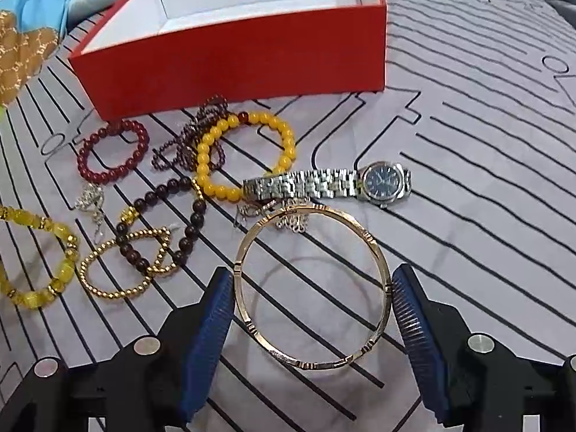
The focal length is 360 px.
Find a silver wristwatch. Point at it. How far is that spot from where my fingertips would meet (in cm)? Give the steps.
Where the fingertips would meet: pixel (316, 286), depth: about 12.9 cm
Silver wristwatch: pixel (381, 185), depth: about 19.1 cm
Forward = object depth - fingertip depth = 19.1 - 12.9 = 6.2 cm
Right of the fingertips: about 3.5 cm
Down from the fingertips: about -3.7 cm
Distance = sqrt(forward^2 + right^2 + down^2) = sqrt(6.2^2 + 3.5^2 + (-3.7)^2) = 8.0 cm
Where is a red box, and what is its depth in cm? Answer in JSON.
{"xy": [290, 18], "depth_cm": 19.7}
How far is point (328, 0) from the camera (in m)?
0.347
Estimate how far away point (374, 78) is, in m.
0.234
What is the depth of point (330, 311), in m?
0.160
